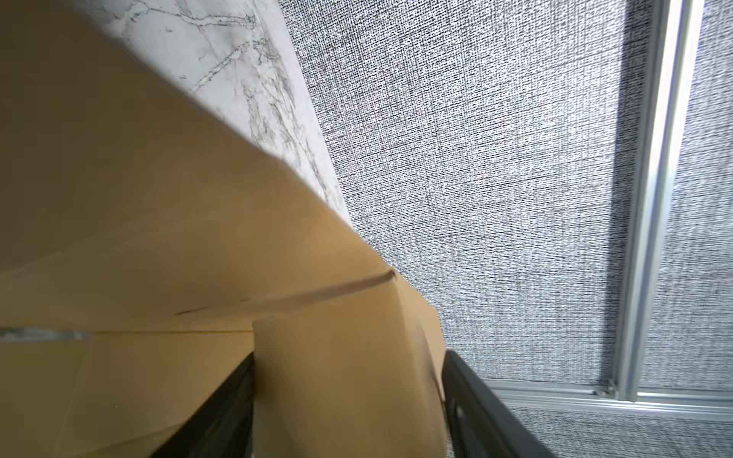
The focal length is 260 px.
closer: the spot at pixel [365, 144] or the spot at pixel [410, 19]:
spot at pixel [410, 19]
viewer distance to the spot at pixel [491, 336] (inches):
24.0
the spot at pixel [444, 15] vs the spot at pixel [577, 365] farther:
spot at pixel [577, 365]
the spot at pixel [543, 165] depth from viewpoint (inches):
17.0
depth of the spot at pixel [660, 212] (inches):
15.6
